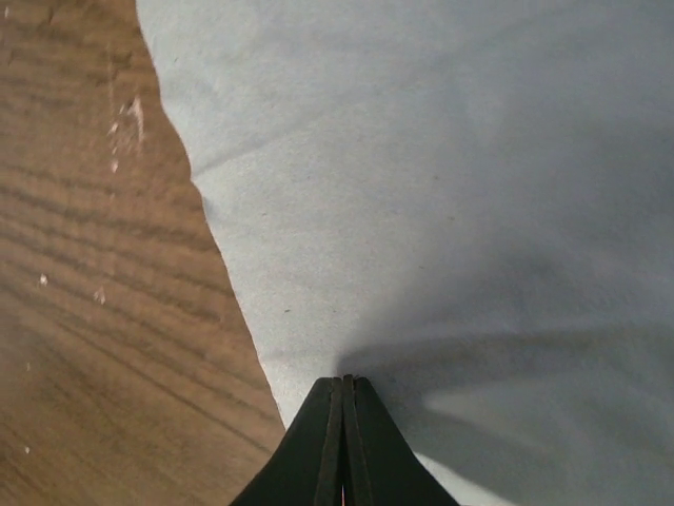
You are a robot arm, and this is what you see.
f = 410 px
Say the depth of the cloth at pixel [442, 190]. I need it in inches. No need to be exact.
It's 3 in away.
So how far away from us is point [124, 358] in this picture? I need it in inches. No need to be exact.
About 6 in from the camera.
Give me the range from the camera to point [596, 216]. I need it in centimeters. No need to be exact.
Its depth is about 7 cm.
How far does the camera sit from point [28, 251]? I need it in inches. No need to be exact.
6 in, roughly.
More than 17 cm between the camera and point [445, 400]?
no
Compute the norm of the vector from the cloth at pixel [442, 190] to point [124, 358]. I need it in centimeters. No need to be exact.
~12 cm
